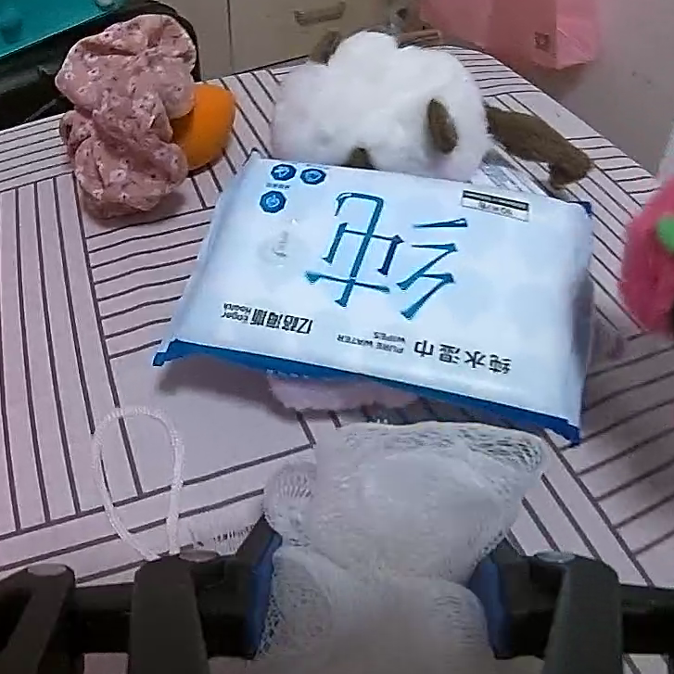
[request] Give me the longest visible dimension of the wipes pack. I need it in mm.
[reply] Approximately 122 mm
